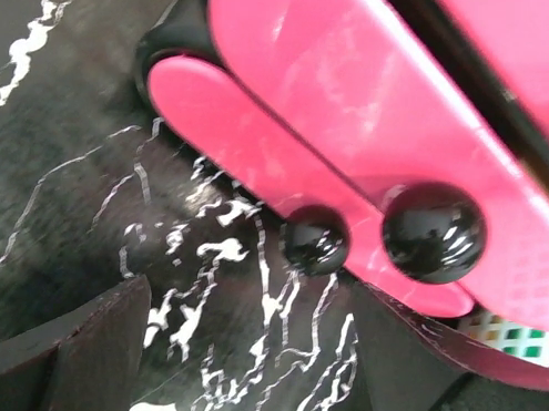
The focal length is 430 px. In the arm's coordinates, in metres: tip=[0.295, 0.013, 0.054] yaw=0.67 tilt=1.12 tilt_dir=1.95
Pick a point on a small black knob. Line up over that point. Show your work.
Small black knob: pixel (433, 222)
Going straight down, the gripper lands at: (199, 295)
Offset right in the picture ≈ 0.023 m
Offset up in the picture ≈ 0.018 m
Picture right, in the arm's axes = (cos(yaw), sin(yaw)) = (cos(0.67), sin(0.67)) = (0.784, 0.621)
Picture up, in the arm's axes = (-sin(yaw), cos(yaw)) = (-0.621, 0.784)
Move = offset right × picture right + offset up × picture up = 0.023 × (0.784, 0.621) + 0.018 × (-0.621, 0.784) = (0.007, 0.028) m
New position = tip + move = (0.295, 0.013) + (0.007, 0.028) = (0.302, 0.041) m
Length of the move = √(0.007² + 0.028²) = 0.029 m
Lined up to begin with (within 0.02 m)? 0.029 ≥ 0.02, so no
